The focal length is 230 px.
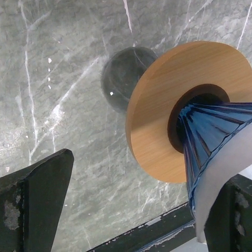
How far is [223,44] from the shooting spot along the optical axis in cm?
15.9

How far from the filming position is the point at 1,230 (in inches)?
2.99

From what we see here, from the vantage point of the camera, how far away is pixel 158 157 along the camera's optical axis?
17.9 cm

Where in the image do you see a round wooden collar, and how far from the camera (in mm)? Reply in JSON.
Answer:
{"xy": [154, 100], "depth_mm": 157}

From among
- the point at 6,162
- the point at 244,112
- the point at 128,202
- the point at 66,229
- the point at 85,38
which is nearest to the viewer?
the point at 244,112

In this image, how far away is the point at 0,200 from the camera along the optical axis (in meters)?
0.08

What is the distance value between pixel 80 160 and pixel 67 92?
100 mm

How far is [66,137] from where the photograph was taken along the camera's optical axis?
0.30 metres

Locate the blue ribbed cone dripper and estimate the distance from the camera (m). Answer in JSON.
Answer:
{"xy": [212, 132], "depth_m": 0.128}

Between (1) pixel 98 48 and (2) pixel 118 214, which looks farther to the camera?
(2) pixel 118 214

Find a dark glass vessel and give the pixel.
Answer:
(120, 71)

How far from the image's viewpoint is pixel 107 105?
30.2 cm

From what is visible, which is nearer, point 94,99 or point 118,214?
point 94,99

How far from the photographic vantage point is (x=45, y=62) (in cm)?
25.5

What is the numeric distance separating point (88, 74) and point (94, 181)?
0.16 metres

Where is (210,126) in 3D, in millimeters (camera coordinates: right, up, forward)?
(52, 0, 135)

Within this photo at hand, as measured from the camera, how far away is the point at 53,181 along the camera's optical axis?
0.389ft

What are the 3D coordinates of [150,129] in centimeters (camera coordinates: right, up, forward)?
(1.9, -0.3, 16.6)

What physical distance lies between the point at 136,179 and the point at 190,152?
0.801 feet

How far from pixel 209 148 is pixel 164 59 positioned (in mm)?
68
